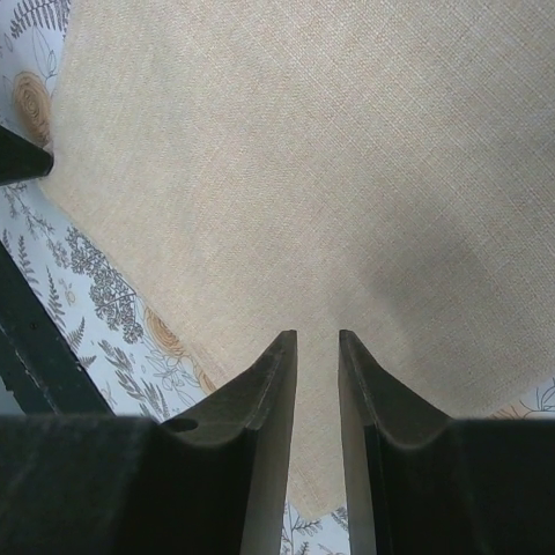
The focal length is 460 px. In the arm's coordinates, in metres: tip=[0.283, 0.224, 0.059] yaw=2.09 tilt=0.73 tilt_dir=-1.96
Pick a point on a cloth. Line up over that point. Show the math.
Cloth: at (442, 179)
Spot straight below the gripper: (368, 300)
Error right in the picture ≈ 0.027 m
Error up in the picture ≈ 0.049 m
Picture right, in the arm's axes = (cos(yaw), sin(yaw)) = (cos(2.09), sin(2.09)) = (-0.496, 0.868)
Picture up, in the arm's axes = (-sin(yaw), cos(yaw)) = (-0.868, -0.496)
Move = error right * picture right + error up * picture up = 0.027 * (-0.496, 0.868) + 0.049 * (-0.868, -0.496) = (-0.056, -0.001) m
Target = tip + move = (0.283, 0.224) + (-0.056, -0.001) = (0.227, 0.223) m
Length of the move = sqrt((-0.056)^2 + (-0.001)^2) = 0.056 m
Lined up to begin with (within 0.02 m)? 0.056 >= 0.02, so no
